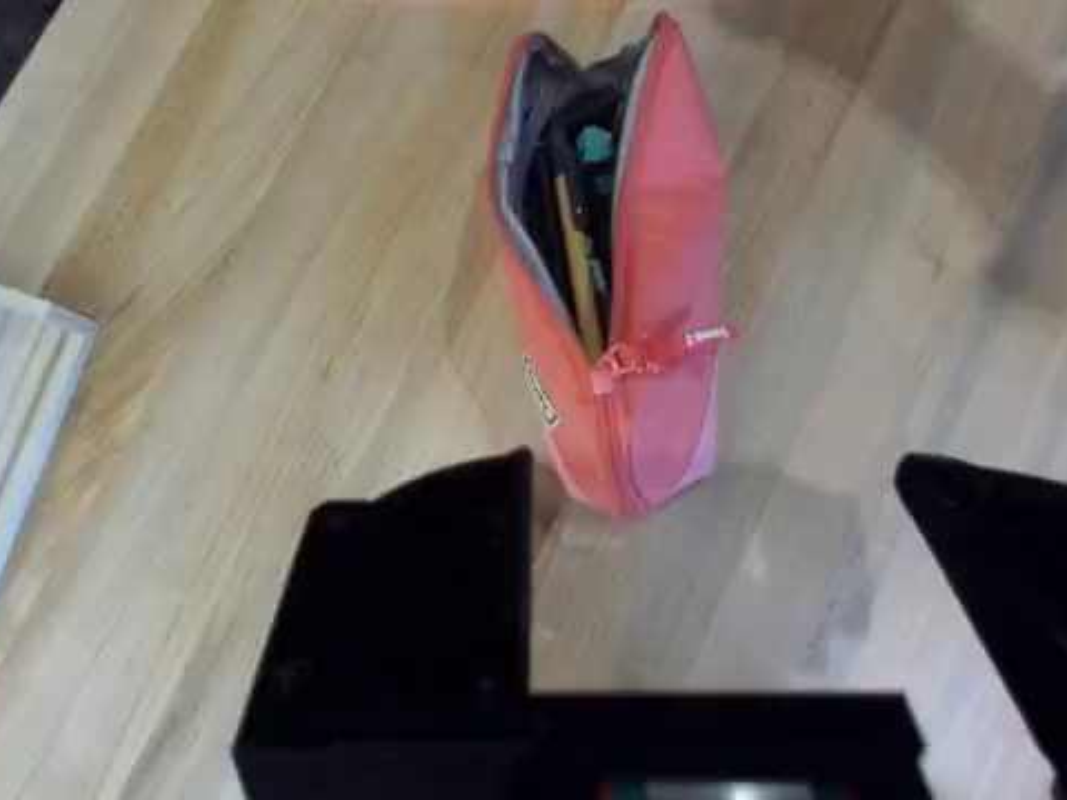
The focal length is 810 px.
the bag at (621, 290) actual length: 21.9 cm
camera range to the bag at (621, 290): 34.0 cm
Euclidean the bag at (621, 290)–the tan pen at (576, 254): 6.2 cm
